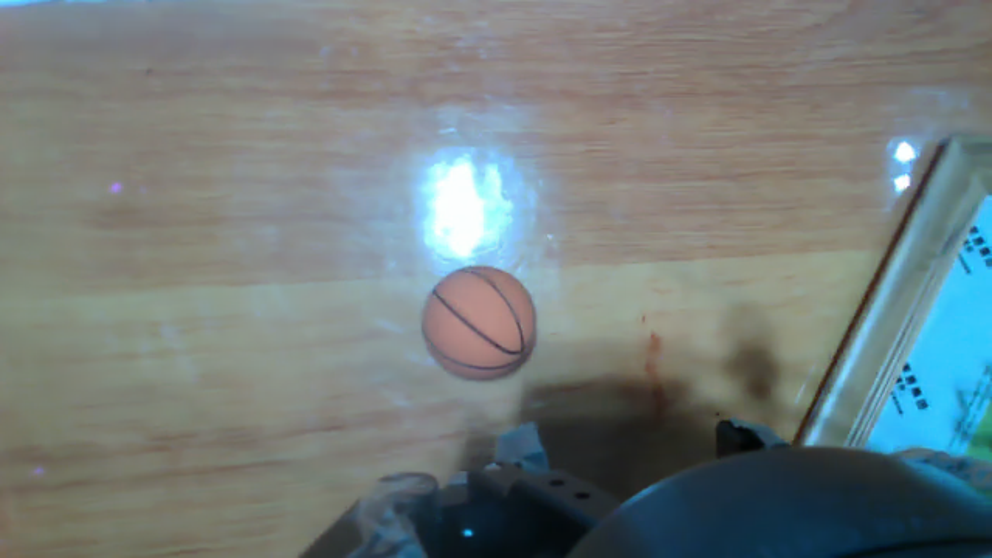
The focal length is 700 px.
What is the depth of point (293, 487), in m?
0.399
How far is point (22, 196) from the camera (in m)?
0.396
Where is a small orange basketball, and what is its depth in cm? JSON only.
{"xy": [481, 316], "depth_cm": 40.1}
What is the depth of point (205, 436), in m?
0.398
